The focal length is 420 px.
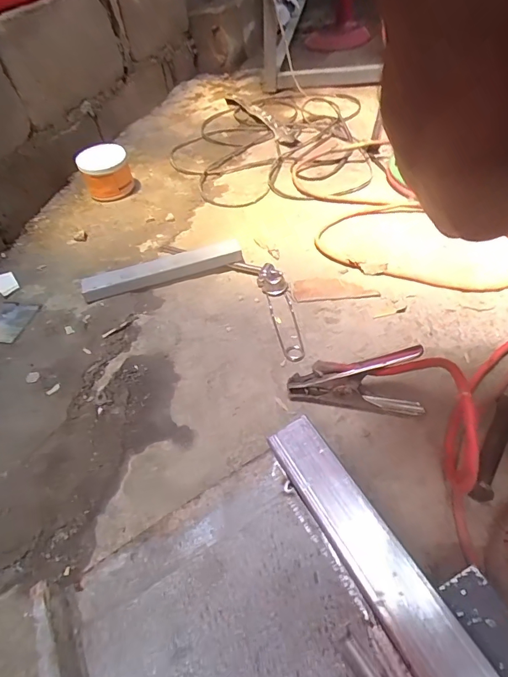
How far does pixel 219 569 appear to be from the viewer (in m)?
0.382

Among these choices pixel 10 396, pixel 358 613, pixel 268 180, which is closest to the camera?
pixel 358 613

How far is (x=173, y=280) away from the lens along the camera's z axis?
0.710 metres

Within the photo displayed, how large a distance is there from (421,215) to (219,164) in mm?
490

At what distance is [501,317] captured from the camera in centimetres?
60.8

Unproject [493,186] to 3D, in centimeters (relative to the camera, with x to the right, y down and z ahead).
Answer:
(14.1, -8.9, 24.4)

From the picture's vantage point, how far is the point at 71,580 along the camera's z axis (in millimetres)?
415

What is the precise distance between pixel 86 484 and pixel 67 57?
0.896m

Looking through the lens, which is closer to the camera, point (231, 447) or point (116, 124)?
point (231, 447)

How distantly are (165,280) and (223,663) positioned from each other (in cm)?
53.0

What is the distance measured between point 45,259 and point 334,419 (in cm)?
62.8

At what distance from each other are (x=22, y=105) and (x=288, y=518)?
906mm

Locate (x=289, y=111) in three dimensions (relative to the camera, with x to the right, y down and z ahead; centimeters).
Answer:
(10.1, -65.5, 120.2)

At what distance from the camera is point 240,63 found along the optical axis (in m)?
1.502

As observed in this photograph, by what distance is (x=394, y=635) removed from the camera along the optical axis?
31.7 cm

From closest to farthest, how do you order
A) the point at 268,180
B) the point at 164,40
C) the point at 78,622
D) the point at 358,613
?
the point at 358,613 < the point at 78,622 < the point at 268,180 < the point at 164,40

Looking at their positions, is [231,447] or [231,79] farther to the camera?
[231,79]

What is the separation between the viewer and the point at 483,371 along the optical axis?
0.539m

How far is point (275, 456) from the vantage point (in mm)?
431

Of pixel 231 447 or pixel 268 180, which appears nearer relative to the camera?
pixel 231 447

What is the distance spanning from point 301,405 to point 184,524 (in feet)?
0.657

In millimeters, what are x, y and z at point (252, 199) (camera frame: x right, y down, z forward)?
(-4, -302, 902)

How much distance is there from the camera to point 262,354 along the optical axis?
0.598 metres
